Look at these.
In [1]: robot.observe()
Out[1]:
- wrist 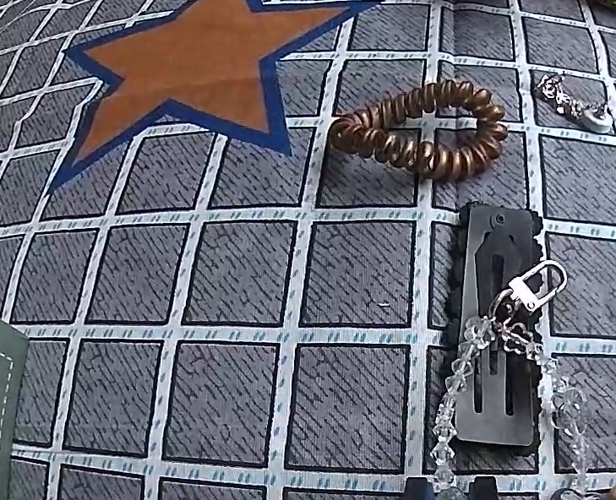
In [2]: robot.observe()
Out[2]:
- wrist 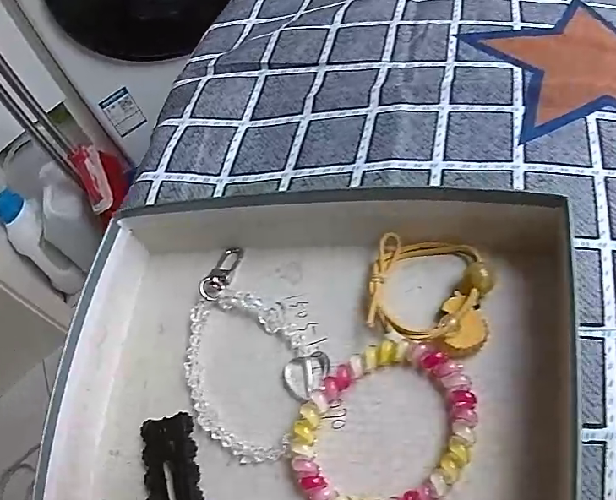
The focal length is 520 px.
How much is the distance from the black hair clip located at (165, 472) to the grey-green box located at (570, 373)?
Roughly 163 millimeters
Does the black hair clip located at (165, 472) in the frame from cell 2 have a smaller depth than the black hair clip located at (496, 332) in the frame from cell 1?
Nope
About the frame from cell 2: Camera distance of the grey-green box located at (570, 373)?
Roughly 147 millimeters
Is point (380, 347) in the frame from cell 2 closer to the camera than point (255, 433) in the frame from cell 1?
Nope
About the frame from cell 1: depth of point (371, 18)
Roughly 233 millimeters
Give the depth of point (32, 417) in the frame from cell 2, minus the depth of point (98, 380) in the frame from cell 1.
814 millimeters
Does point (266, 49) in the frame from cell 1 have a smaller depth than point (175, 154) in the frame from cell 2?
Yep
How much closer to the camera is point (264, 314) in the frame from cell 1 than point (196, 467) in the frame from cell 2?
32 millimeters
